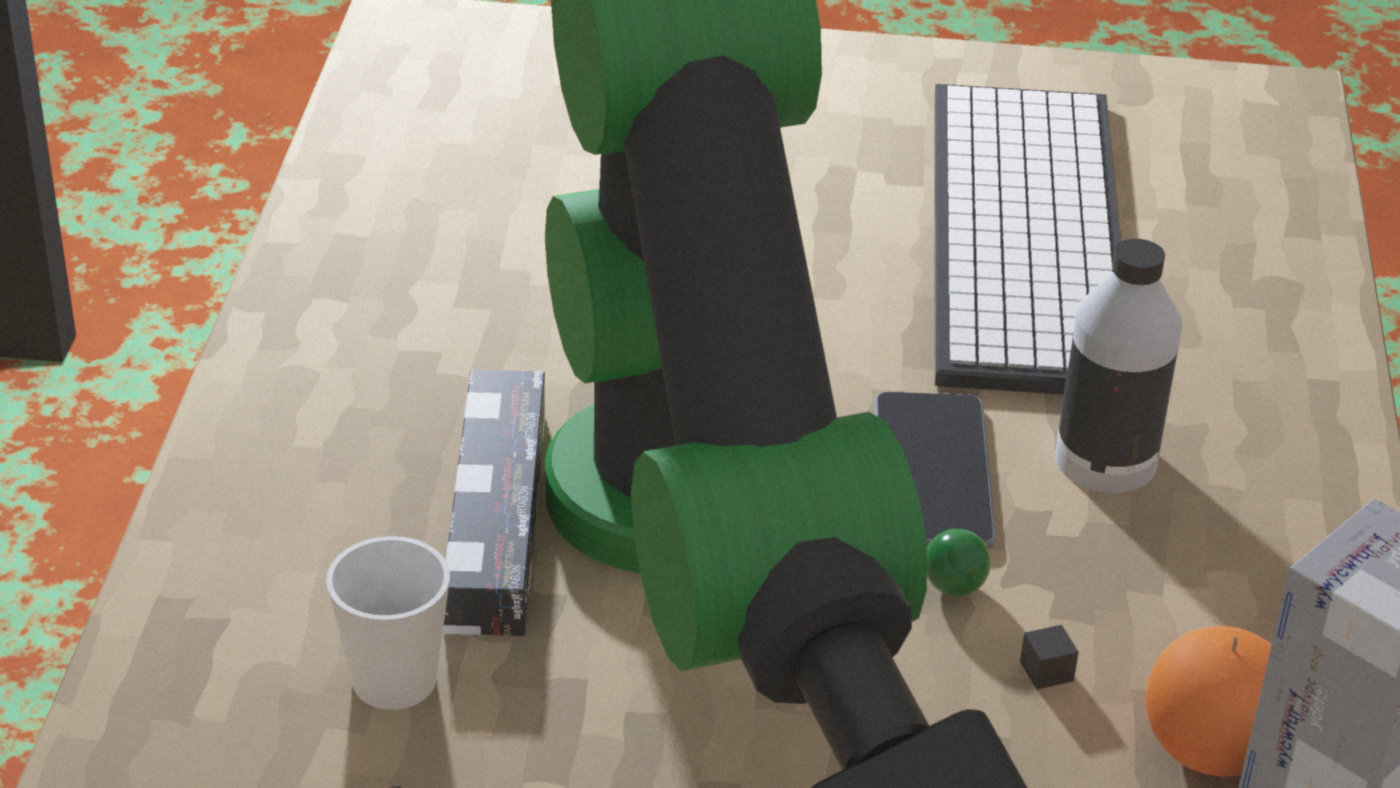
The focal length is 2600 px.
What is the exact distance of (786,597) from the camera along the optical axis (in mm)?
1217

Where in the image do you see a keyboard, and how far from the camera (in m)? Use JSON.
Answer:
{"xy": [1017, 231], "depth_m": 1.816}

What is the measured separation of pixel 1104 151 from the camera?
1904 mm

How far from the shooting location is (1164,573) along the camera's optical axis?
156.7cm

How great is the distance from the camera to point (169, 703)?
1.46 metres

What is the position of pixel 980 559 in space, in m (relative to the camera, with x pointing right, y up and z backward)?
(0.164, -0.097, -1.524)

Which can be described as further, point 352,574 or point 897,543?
point 352,574

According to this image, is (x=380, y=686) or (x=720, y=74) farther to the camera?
(x=380, y=686)

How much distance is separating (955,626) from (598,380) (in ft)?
0.84

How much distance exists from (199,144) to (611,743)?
1724mm

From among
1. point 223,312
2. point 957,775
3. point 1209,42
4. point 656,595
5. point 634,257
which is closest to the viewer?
point 957,775

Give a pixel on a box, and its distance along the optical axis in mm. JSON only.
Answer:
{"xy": [495, 503], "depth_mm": 1543}

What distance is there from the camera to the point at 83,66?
3.14 m

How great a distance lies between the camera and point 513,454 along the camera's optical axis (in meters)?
1.58

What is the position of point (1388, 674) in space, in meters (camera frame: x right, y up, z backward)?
(0.333, -0.136, -1.260)

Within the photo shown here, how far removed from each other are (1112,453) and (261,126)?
65.73 inches

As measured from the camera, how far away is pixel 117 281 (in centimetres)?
279.8

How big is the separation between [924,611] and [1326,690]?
0.30m

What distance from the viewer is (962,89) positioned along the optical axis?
6.431ft
